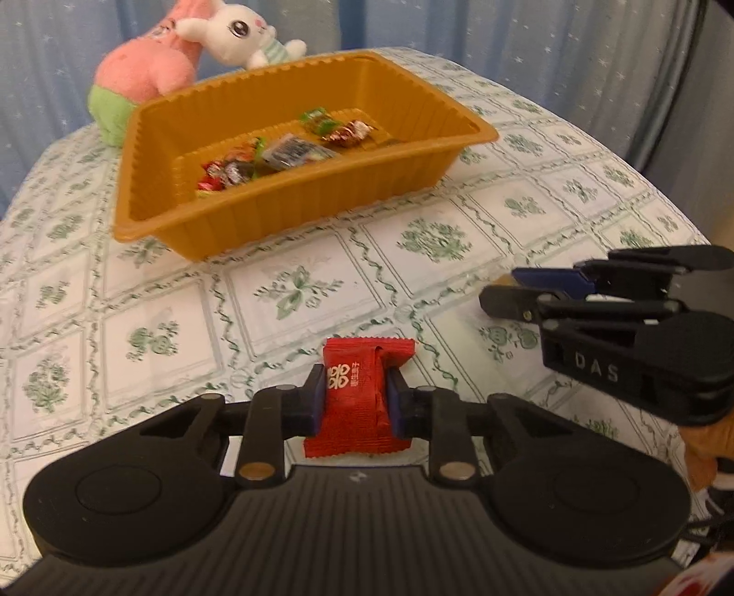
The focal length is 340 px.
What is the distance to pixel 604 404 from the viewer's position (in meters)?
0.161

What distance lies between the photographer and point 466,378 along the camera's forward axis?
17.7 centimetres

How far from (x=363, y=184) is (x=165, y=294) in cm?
15.5

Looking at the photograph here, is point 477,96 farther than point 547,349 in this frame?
Yes

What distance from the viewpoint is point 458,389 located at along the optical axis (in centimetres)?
17.3

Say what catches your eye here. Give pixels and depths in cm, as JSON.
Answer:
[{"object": "red snack packet", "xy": [360, 404], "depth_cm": 13.0}, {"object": "worktop", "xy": [321, 284], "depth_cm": 21.5}]

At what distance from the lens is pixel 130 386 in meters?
0.166

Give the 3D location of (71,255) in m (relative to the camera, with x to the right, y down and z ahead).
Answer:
(-0.259, -0.032, 0.228)

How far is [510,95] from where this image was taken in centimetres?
43.5

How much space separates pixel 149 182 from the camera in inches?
8.50

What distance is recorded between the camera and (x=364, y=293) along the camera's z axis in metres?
0.211

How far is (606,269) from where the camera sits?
151 millimetres

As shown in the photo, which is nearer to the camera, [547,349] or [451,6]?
[547,349]

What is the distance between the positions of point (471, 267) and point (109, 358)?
0.822ft

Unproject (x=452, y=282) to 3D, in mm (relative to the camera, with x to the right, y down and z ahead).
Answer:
(62, -5, 217)

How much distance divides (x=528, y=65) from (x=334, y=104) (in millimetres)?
717

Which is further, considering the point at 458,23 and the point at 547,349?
the point at 458,23

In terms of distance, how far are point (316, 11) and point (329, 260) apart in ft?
1.940
